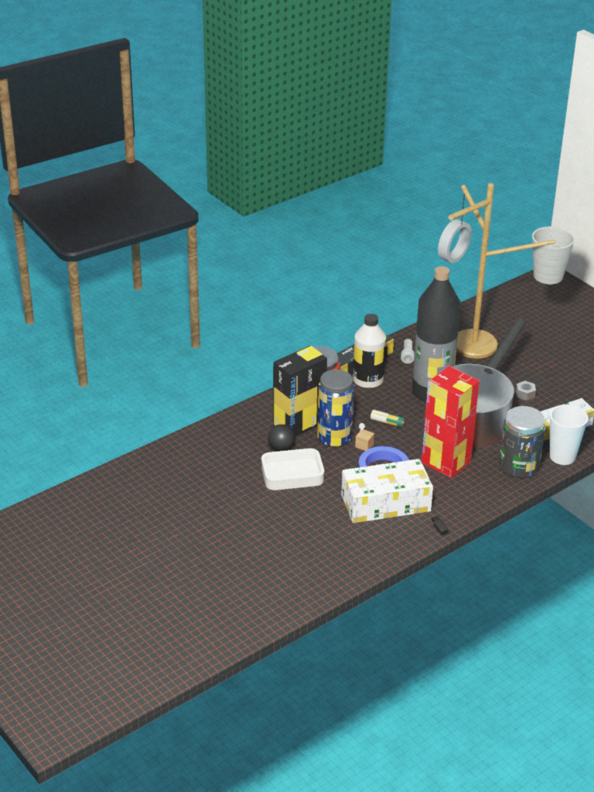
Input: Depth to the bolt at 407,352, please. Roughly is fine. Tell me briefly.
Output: Roughly 3.3m from the viewpoint.
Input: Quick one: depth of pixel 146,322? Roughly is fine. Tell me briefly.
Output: Maybe 4.7m.
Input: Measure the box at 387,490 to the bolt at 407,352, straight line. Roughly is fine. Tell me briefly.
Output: Somewhere around 0.5m.
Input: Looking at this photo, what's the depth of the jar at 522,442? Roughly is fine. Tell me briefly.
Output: It's 3.0m away.
